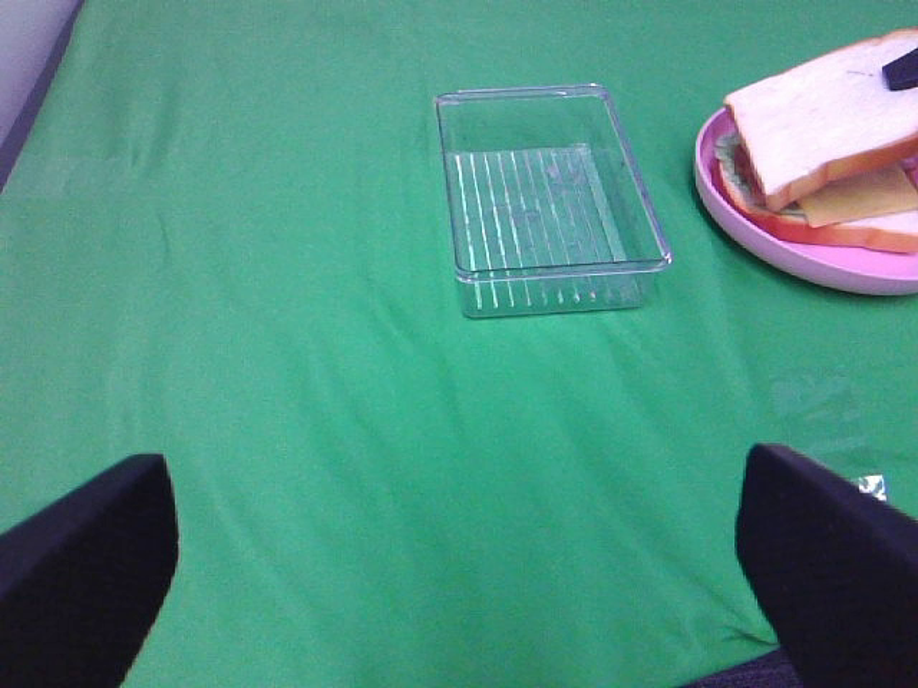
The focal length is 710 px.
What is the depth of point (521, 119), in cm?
55.9
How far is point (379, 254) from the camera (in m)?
0.50
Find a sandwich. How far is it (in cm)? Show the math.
Location: (818, 164)
Endpoints: (816, 58), (816, 242)
Apparent size = 242 - 58 = 184 px
True size ~ 13.1 cm
Distance from the camera = focal length * true size / apparent size = 710 * 13.1 / 184 = 50.5 cm
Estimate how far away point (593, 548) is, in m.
0.36
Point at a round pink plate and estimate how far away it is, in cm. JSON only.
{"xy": [862, 271], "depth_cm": 45.2}
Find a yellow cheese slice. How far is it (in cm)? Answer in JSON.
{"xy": [881, 192], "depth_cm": 49.9}
